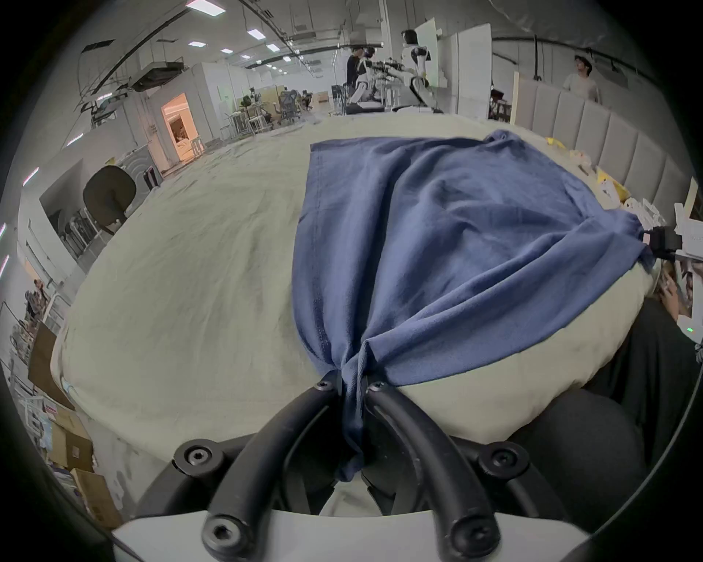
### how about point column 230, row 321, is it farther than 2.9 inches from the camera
Yep

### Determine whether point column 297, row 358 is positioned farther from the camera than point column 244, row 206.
Nope

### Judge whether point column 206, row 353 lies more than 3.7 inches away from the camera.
Yep

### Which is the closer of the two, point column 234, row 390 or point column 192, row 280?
Point column 234, row 390

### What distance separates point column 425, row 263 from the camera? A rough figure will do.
6 inches

